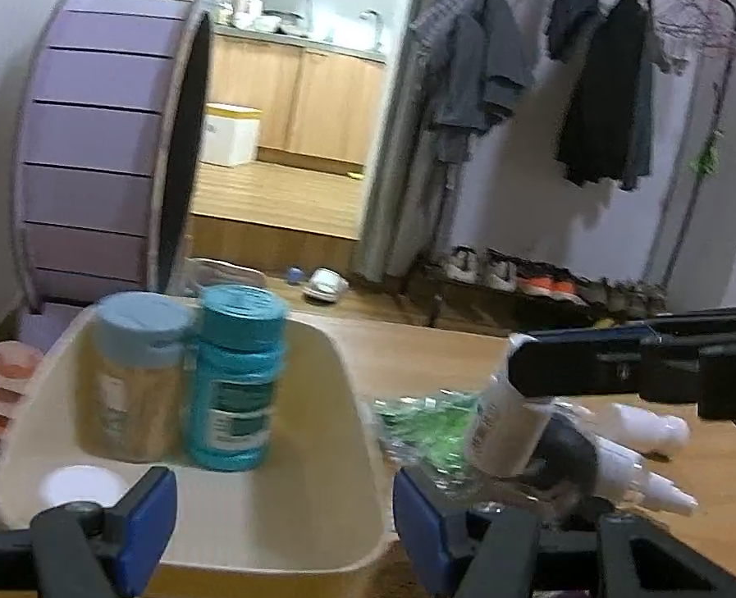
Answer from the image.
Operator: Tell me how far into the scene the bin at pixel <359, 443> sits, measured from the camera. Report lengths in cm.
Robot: 25.3 cm
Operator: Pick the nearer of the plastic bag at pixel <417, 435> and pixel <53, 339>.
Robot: The plastic bag at pixel <417, 435>
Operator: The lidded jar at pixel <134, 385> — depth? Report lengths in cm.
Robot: 28.3 cm
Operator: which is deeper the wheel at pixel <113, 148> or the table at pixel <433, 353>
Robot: The wheel
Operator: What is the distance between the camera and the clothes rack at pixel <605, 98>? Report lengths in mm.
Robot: 1770 mm
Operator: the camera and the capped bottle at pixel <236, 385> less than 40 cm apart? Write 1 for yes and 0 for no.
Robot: 1
